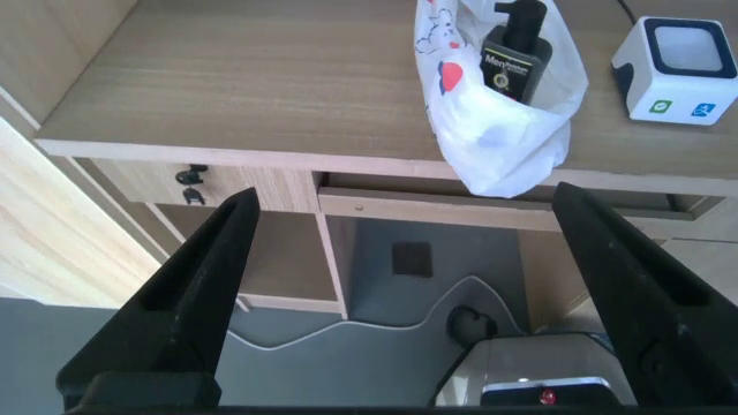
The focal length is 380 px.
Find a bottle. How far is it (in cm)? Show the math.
Pixel: (516, 52)
Opposite edges: (486, 38), (550, 58)
Apparent span = sqrt((550 - 486)^2 + (58 - 38)^2) = 67 px
Actual span ≈ 6.3 cm
Distance = focal length * actual span / apparent span = 380 * 6.3 / 67 = 35.7 cm
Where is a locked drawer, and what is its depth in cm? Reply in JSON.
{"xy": [188, 176], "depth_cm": 45.9}
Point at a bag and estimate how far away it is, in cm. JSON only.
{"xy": [503, 137], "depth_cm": 32.7}
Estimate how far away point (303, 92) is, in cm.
47.1
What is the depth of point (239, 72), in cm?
49.4
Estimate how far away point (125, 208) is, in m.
0.591
